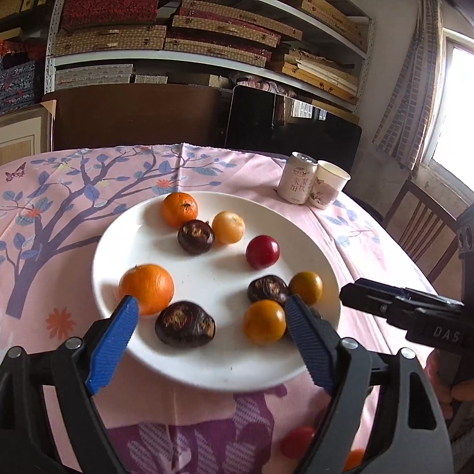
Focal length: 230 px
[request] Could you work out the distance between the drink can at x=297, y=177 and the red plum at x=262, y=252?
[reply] 21.6cm
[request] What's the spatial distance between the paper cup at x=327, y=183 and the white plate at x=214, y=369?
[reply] 37.8cm
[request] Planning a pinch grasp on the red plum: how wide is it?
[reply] 4.0cm
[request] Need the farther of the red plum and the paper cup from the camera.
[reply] The paper cup
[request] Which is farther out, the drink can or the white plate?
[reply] The drink can
